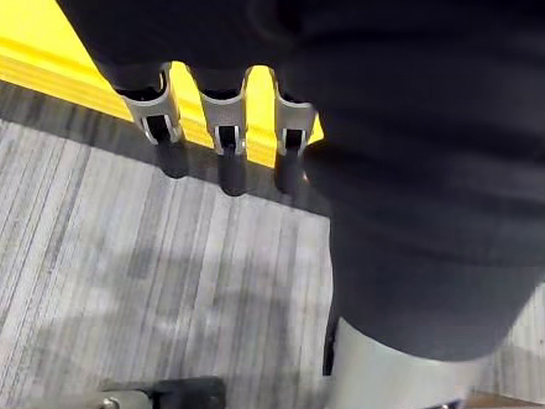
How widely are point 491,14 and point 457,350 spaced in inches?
2.55

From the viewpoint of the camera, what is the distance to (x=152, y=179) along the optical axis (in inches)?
25.14

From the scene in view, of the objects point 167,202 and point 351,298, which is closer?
point 351,298

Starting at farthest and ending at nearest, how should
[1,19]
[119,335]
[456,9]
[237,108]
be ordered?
[119,335] > [1,19] > [237,108] > [456,9]

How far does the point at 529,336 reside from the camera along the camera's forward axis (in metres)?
0.737

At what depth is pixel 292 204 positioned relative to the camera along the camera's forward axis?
694 millimetres

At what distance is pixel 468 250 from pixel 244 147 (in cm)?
13.3

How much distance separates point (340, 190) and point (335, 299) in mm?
34

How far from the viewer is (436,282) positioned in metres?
0.069

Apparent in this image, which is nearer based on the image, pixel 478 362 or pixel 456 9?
pixel 456 9

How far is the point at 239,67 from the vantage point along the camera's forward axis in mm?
95

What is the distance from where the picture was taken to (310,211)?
2.291ft

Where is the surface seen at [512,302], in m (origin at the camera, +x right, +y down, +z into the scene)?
(0.050, 0.020, 0.072)

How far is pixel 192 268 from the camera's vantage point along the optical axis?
60.5 cm

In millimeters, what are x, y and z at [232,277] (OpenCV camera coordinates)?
(-65, 122, 616)

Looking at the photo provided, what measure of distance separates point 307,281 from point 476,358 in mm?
577

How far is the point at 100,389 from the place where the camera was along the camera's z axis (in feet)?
1.698

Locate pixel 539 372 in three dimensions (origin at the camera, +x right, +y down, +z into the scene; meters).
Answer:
(0.560, 0.352, 0.711)

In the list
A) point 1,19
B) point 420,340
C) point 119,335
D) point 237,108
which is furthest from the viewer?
point 119,335

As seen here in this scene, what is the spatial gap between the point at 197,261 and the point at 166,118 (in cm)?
48.1

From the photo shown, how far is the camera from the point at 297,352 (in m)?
0.601

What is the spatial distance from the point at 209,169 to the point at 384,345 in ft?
2.007

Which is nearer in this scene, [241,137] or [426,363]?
[426,363]
